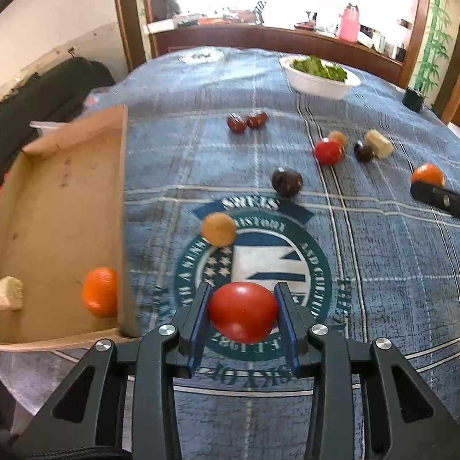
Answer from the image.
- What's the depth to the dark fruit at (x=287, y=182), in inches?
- 7.2 in
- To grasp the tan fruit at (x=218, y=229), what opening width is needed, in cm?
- 2.7 cm
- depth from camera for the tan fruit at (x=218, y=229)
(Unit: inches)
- 6.1 in
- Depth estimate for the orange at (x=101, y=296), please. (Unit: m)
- 0.114 m
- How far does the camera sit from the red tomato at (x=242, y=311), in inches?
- 3.7 in
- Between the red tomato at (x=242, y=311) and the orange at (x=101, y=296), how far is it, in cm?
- 9.2 cm
